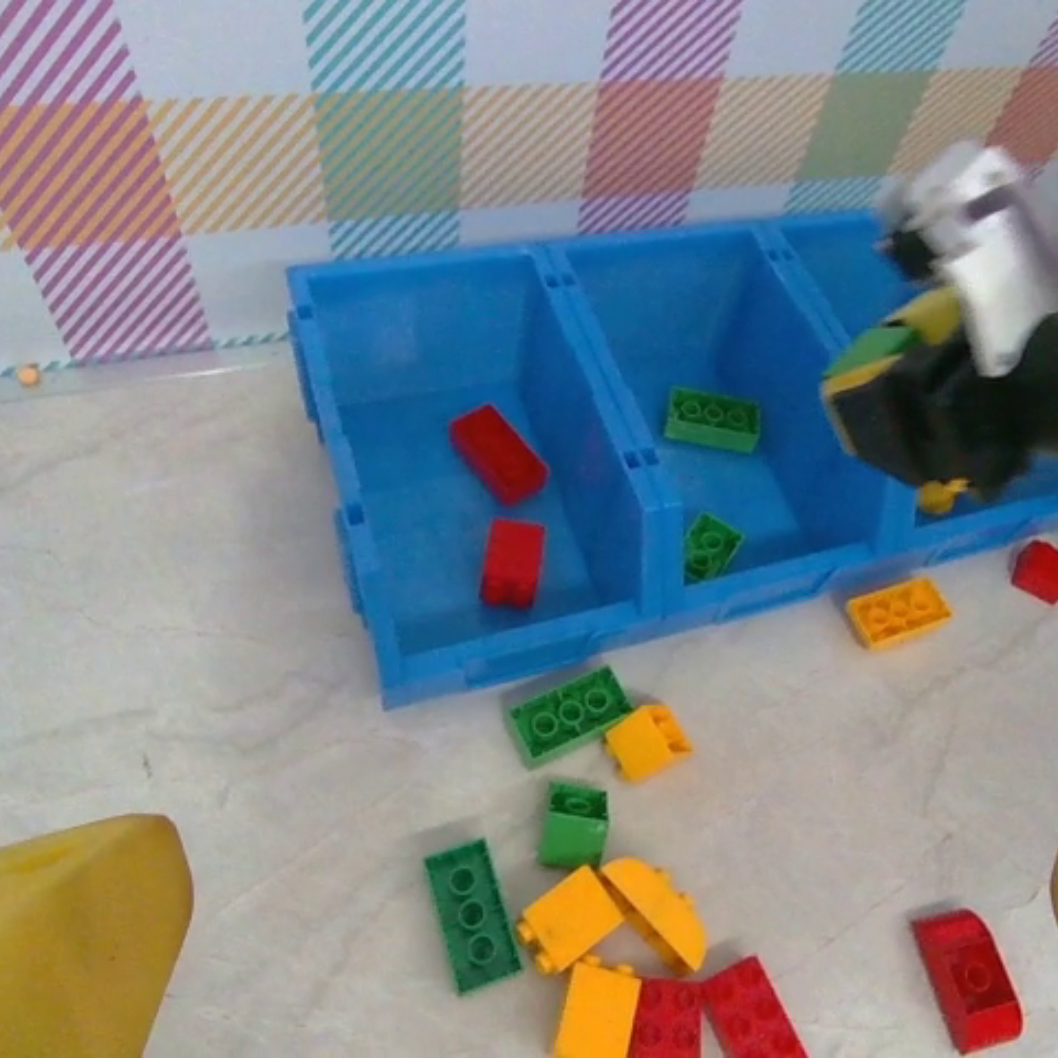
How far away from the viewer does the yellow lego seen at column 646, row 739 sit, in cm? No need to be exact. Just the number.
46
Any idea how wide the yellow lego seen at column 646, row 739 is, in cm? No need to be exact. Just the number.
4
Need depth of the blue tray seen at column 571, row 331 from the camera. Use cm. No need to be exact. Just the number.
49
